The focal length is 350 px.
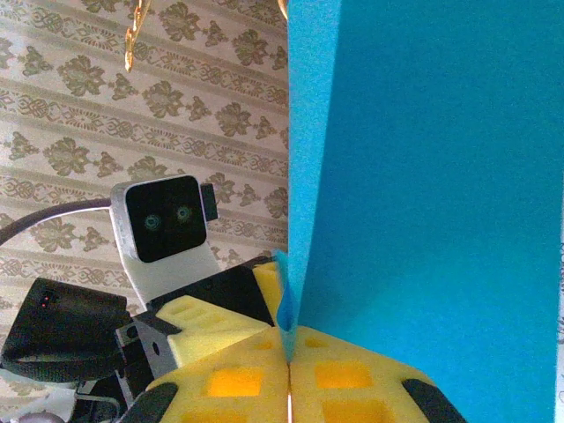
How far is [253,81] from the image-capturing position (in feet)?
2.25

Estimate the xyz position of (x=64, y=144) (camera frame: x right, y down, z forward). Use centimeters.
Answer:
(-38.7, -11.7, 60.0)

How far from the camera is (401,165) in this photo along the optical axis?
4.98 inches

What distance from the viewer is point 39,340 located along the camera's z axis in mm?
196

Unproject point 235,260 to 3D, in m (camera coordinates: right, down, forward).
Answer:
(-0.104, 0.105, 0.733)

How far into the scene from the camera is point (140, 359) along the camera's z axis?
17.0 cm

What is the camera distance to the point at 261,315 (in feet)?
0.63

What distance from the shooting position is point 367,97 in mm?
123

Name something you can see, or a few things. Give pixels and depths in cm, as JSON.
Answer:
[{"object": "paper", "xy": [423, 176], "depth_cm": 12.7}]

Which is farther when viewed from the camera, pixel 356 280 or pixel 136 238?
pixel 136 238

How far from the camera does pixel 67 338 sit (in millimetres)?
203

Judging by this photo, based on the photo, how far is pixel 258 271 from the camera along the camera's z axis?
7.40 inches

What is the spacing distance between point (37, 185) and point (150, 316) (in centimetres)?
59.3

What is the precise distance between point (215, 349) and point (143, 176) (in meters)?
0.59

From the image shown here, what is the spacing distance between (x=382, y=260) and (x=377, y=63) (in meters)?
0.07

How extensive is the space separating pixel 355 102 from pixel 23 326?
21.5 cm

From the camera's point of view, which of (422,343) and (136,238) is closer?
(422,343)

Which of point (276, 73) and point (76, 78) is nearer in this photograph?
point (76, 78)
